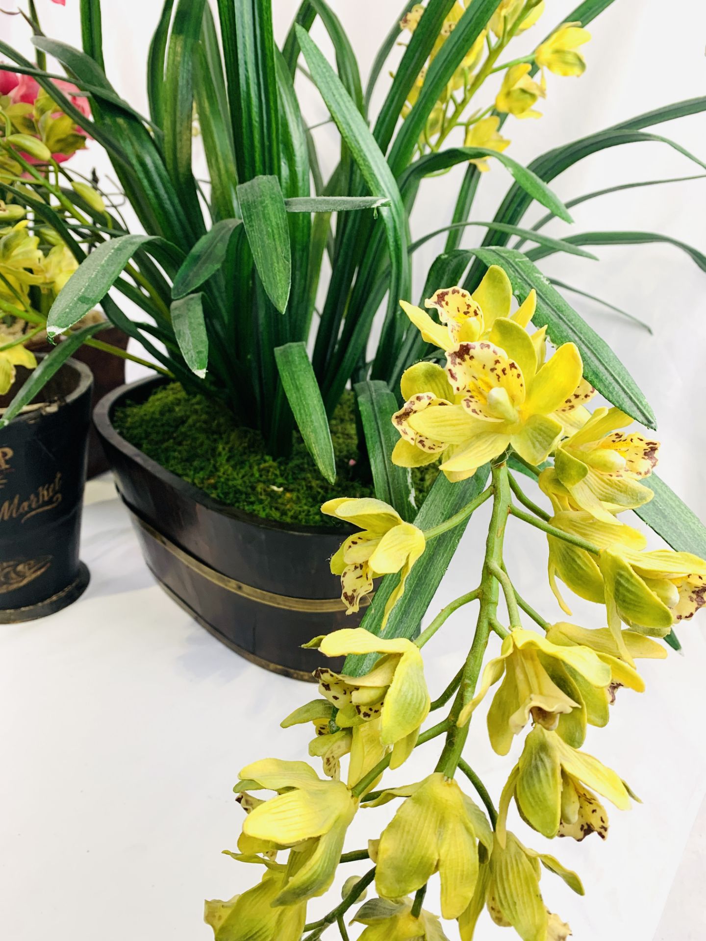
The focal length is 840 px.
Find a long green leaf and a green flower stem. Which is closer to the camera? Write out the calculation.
Long green leaf: pixel (365, 163), depth: about 57.1 cm
Green flower stem: pixel (481, 624), depth: about 40.4 cm
Depths: 40.4 < 57.1
Answer: green flower stem
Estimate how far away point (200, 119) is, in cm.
74.9
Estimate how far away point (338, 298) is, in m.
0.762
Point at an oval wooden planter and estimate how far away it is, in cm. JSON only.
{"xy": [229, 556], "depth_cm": 72.7}
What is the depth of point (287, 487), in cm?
76.5
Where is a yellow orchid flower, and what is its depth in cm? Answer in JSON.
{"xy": [498, 401], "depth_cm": 39.8}
